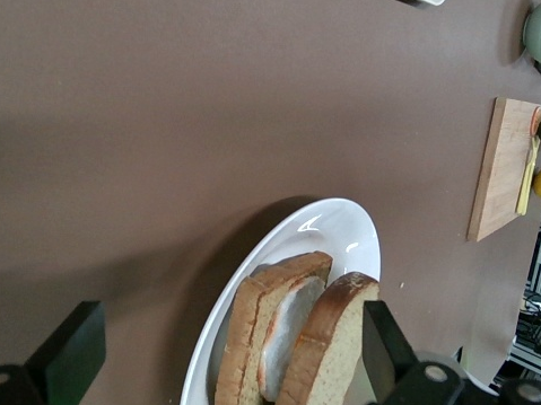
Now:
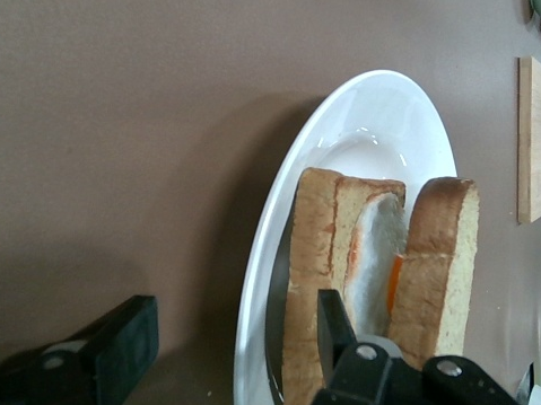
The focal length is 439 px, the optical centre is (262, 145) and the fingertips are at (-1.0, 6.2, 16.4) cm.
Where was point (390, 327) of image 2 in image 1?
[284, 379]
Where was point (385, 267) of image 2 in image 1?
[294, 333]
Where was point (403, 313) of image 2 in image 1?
[292, 373]
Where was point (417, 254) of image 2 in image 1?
[309, 338]
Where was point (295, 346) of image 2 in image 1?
[224, 383]
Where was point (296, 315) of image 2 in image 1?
[227, 365]
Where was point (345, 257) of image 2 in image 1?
[264, 332]
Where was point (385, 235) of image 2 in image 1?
[299, 311]
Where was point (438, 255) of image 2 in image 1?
[320, 343]
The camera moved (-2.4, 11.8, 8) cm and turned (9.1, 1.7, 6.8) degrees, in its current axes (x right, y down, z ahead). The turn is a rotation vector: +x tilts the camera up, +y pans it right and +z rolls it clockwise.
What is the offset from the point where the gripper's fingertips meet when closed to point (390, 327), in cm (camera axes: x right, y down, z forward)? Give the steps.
Match in image 1: (284, 379)
Lens distortion: small
Without the rotation = (284, 379) rotated by (-9.1, -1.7, -6.8) degrees = (307, 473)
Shift in y = 473 - 327 = 146 px
Pixels from centre = 473 - 145 = 328 px
Depth = (focal length * move down - pixels from centre * move ahead) / shift = (439 * 11.8 - 328 * 8) / 146 = (5180.2 - 2624) / 146 = 2556.2 / 146 = 17.5 cm
Right of the camera = (x - centre x) * depth / focal length = (390 - 262) * 17.5 / 439 = 5.1 cm
Down from the camera = (y - centre y) * depth / focal length = (327 - 145) * 17.5 / 439 = 7.3 cm
From the fingertips = (right, down, depth) - fingertips = (5.1, 7.3, 17.5) - (-1.0, 6.2, 16.4) = (6.1, 1.1, 1.1) cm
If I closed now, would that point be between the fingertips? no
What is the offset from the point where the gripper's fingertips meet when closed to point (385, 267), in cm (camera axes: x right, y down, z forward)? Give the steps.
Match in image 1: (294, 333)
Lens distortion: small
Without the rotation = (294, 333) rotated by (-9.1, -1.7, -6.8) degrees = (311, 417)
Shift in y = 417 - 267 = 150 px
Pixels from centre = 417 - 145 = 272 px
Depth = (focal length * move down - pixels from centre * move ahead) / shift = (439 * 11.8 - 272 * 8) / 150 = (5180.2 - 2176) / 150 = 3004.2 / 150 = 20.0 cm
Right of the camera = (x - centre x) * depth / focal length = (385 - 262) * 20.0 / 439 = 5.6 cm
Down from the camera = (y - centre y) * depth / focal length = (267 - 145) * 20.0 / 439 = 5.6 cm
From the fingertips = (right, down, depth) - fingertips = (5.6, 5.6, 20.0) - (-1.0, 6.2, 16.4) = (6.6, -0.6, 3.6) cm
If I closed now, would that point be between the fingertips? no
